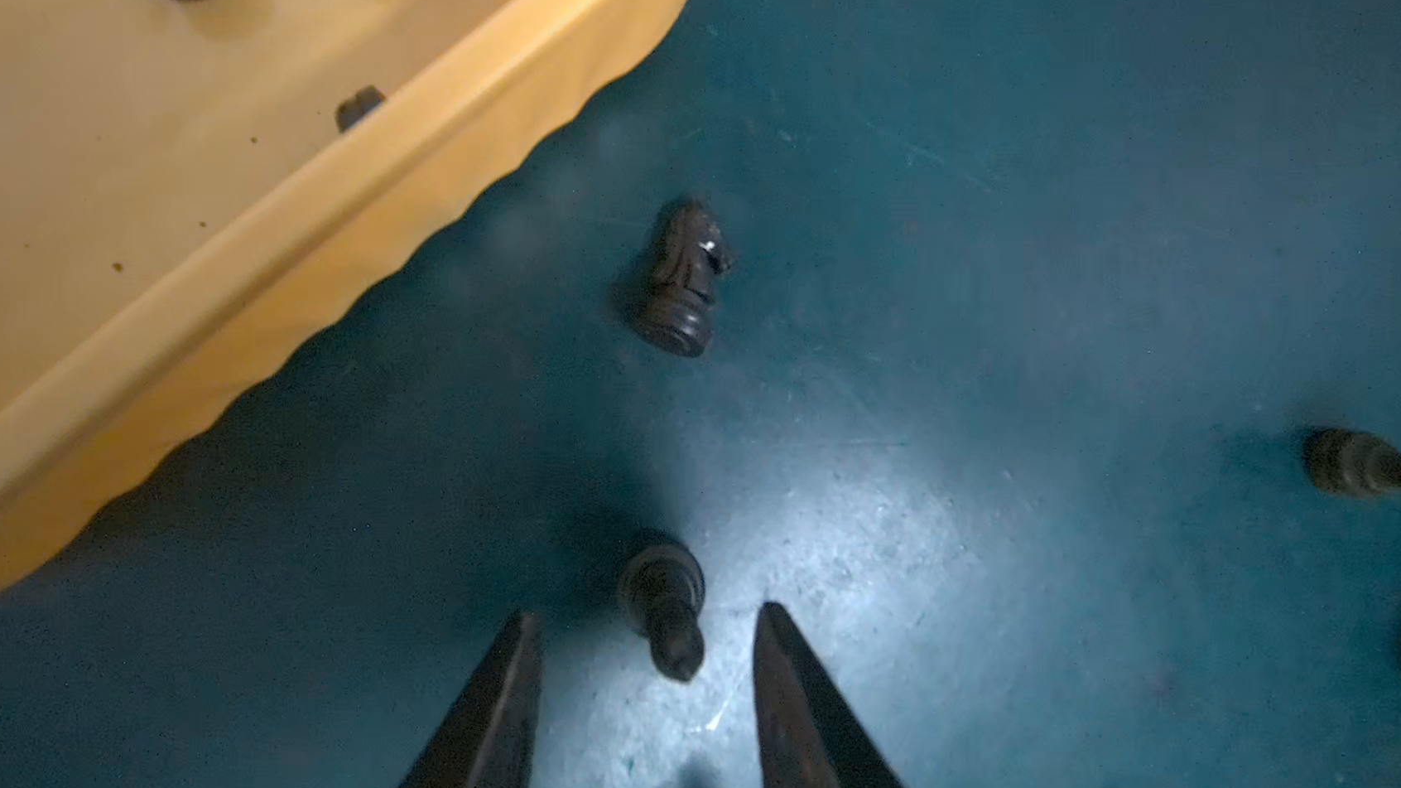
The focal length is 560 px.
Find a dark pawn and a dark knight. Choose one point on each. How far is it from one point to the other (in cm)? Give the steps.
Dark pawn: at (661, 607), depth ≈ 10.6 cm
Dark knight: at (683, 281), depth ≈ 11.5 cm
Gap in the image plane ≈ 5.9 cm
Depth gap = 11.5 − 10.6 = 0.9 cm
Total distance = √(gap in the image plane² + depth gap²) = √(5.9² + 0.9²) = 6.0 cm
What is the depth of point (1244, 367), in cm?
13.7
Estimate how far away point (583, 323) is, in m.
0.123
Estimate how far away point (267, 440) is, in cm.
11.6
